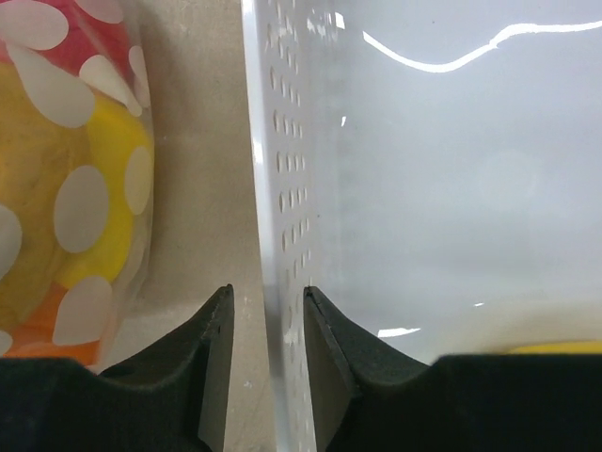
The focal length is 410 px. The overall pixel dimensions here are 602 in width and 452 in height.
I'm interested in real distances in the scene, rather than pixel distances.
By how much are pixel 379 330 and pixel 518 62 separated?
5.81 inches

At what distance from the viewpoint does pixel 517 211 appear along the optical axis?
205 mm

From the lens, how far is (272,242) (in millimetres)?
135

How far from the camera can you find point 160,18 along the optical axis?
217 millimetres

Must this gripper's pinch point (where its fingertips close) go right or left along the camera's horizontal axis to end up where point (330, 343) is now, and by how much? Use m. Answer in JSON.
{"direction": "right", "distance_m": 0.019}

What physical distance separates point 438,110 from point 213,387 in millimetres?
170

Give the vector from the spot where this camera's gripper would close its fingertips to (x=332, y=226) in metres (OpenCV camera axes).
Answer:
(0.028, -0.028, 0.072)

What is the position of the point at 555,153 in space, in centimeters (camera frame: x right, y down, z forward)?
(11.9, -3.4, 19.8)

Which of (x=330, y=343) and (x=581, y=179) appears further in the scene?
(x=581, y=179)

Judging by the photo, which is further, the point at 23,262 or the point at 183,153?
the point at 183,153

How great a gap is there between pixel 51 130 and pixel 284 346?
0.335ft

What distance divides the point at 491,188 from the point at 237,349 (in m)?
0.163

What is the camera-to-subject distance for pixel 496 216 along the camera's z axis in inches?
8.13

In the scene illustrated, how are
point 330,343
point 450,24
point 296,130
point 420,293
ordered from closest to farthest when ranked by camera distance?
point 330,343 → point 296,130 → point 450,24 → point 420,293

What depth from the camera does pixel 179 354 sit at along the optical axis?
84 mm

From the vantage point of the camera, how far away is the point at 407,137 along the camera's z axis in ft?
0.680

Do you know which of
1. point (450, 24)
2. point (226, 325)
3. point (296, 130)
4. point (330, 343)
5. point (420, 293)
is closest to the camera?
point (330, 343)

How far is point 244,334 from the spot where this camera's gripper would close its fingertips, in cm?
10.0

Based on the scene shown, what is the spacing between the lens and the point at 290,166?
0.532 ft

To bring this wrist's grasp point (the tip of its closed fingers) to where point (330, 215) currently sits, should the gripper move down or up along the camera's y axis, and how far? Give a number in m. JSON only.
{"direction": "up", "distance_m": 0.034}

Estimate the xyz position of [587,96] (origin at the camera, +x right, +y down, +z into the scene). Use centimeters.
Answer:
(12.9, -5.9, 19.3)

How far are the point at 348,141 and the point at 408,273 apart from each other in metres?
0.075

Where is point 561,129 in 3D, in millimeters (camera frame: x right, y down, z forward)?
(120, -45, 196)

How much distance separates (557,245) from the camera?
0.671 feet

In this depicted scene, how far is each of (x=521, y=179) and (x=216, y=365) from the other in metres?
0.174

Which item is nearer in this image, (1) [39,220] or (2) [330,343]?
(2) [330,343]

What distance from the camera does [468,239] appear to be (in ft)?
0.690
